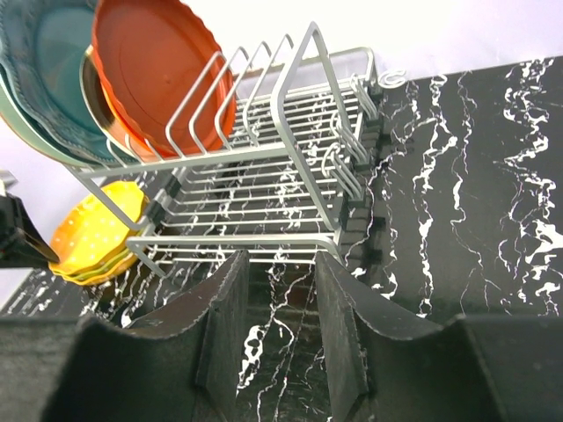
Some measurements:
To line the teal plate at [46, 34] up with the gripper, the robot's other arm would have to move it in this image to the right.
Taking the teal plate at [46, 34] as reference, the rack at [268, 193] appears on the right side in the photo.
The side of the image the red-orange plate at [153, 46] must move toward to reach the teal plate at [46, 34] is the left.
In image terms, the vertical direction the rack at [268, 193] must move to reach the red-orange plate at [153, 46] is up.
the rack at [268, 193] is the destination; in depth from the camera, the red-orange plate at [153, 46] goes farther
